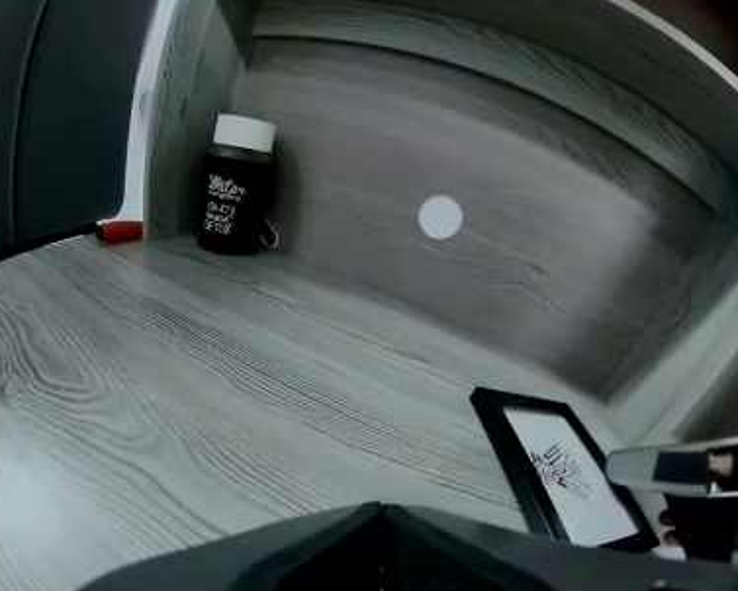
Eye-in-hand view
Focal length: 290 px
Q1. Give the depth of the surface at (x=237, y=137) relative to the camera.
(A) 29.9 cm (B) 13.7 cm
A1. (A)

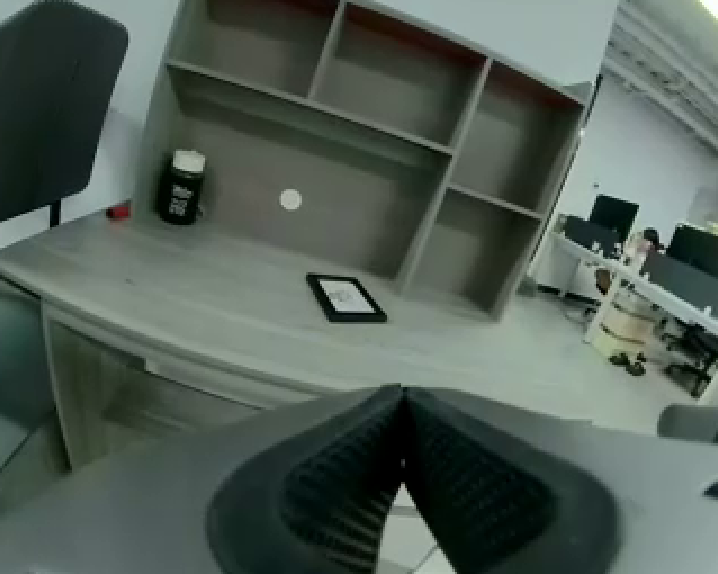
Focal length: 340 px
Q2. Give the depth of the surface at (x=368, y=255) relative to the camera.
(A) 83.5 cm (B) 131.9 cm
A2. (A)

